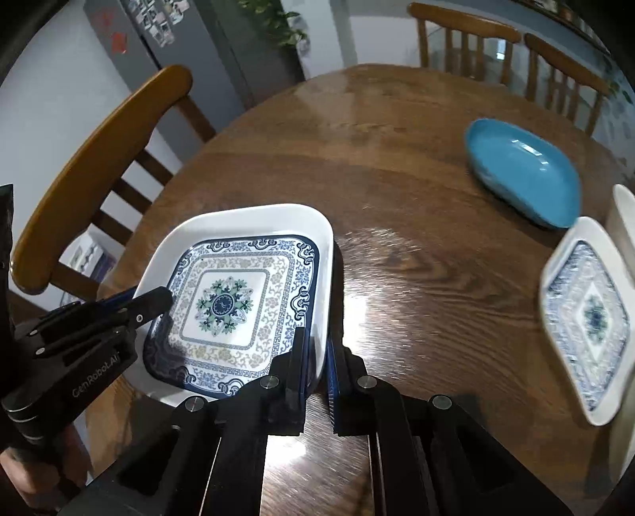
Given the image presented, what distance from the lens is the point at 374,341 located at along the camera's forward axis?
13.7 cm

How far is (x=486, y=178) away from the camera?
14.4 cm

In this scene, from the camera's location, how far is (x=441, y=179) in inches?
7.02

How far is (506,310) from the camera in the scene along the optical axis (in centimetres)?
12.3

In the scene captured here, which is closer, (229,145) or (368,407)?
(368,407)

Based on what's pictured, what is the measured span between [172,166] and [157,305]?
1.691 meters

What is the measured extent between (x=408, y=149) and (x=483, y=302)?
0.156 m

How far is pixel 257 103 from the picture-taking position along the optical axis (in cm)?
86.3

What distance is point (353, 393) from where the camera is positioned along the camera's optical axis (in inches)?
3.04

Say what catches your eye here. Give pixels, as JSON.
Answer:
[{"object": "blue dish", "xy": [524, 171]}, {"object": "small patterned plate", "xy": [587, 318]}]

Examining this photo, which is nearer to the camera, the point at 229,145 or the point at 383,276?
the point at 383,276

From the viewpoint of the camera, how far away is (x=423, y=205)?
0.560ft

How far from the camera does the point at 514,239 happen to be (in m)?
0.141

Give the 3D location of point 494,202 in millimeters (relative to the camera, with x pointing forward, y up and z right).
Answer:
(158, 58, 149)

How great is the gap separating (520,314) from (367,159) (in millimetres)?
181

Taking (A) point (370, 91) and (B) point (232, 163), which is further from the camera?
(A) point (370, 91)

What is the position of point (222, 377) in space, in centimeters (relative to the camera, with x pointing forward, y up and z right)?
(13.5, -6.6, -5.8)

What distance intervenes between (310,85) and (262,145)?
182 millimetres
